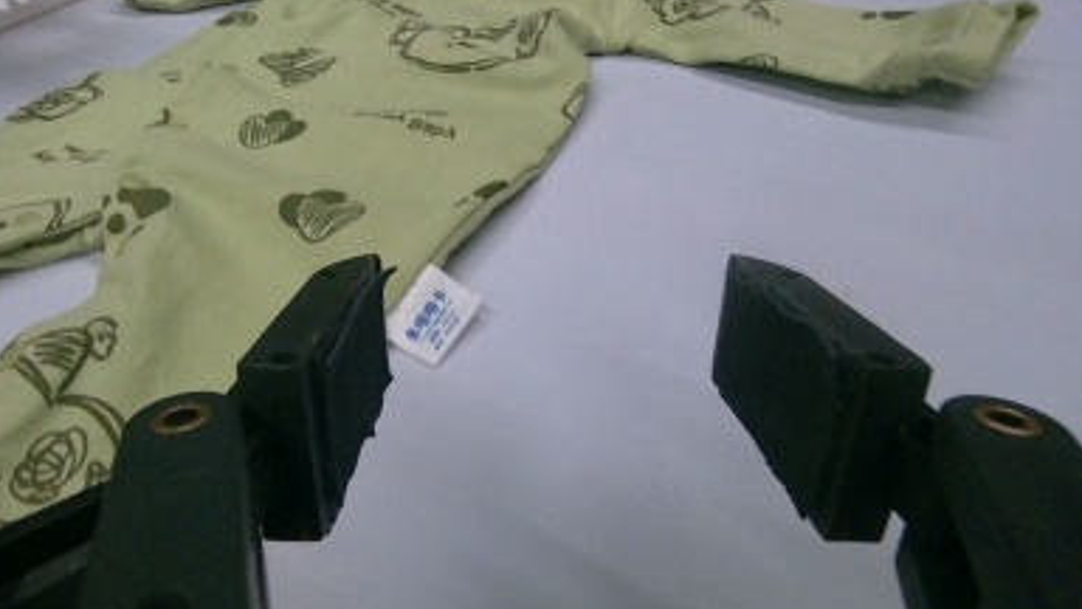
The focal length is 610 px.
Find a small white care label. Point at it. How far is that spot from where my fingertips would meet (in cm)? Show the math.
Where the fingertips would meet: at (551, 317), depth ≈ 11.2 cm
Small white care label: at (435, 314), depth ≈ 17.9 cm
Ahead = object depth - fingertip depth = 17.9 - 11.2 = 6.7 cm
Right of the fingertips ≈ -2.9 cm
Down from the fingertips ≈ 0.3 cm
Distance = sqrt(ahead^2 + right^2 + down^2) = sqrt(6.7^2 + (-2.9)^2 + 0.3^2) = 7.3 cm
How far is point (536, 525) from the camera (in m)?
0.136
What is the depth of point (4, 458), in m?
0.150
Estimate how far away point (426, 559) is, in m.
0.134
